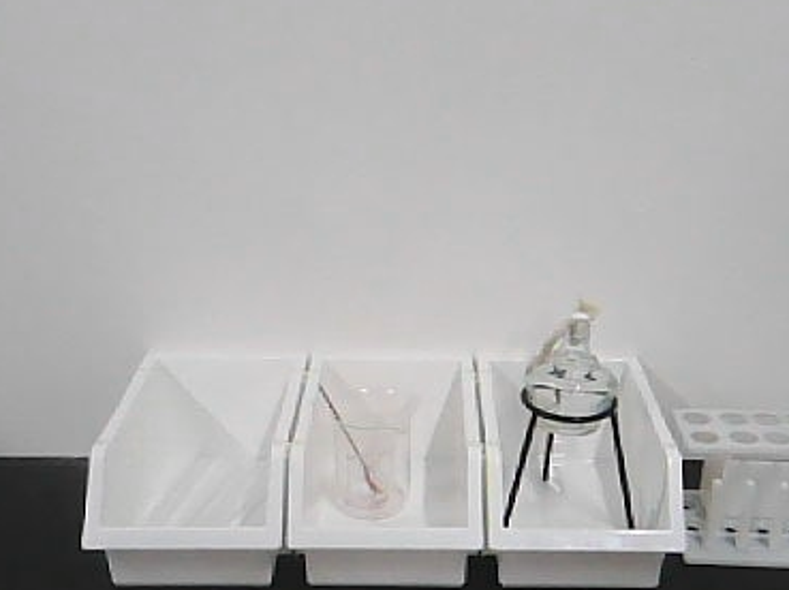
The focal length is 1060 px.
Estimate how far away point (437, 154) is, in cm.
92.7
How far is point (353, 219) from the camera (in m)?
0.95
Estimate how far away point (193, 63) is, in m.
0.90
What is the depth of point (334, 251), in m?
0.97
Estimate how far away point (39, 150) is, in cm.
93.3
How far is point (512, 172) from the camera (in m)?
0.93
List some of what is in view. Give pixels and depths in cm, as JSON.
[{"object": "glass beaker in bin", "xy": [370, 420], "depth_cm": 101.5}]
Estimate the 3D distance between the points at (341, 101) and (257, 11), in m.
0.10
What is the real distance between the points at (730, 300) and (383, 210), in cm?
33.2
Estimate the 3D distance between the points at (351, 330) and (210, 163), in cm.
20.0
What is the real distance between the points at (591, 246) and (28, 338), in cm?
53.3
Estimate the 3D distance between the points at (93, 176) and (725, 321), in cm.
59.4
